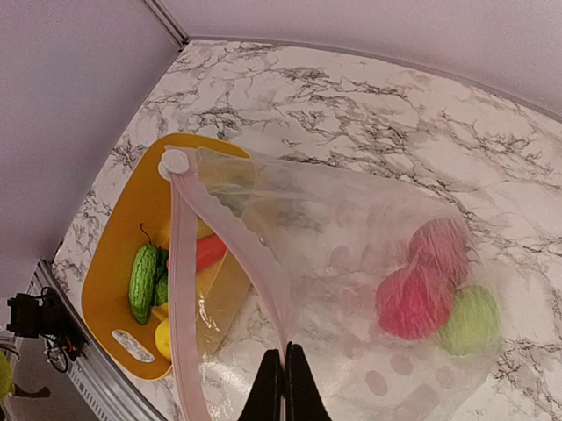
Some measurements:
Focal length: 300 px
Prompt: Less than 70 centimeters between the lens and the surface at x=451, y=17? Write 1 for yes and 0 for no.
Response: 1

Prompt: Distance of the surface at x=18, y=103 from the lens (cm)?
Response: 46.8 centimeters.

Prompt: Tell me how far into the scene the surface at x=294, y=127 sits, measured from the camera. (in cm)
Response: 48.1 centimeters.

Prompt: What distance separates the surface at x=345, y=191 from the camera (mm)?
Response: 402 millimeters.

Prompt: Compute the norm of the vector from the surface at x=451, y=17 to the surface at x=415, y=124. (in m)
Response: 0.181 meters.

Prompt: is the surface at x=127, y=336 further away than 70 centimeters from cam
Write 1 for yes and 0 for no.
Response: 0

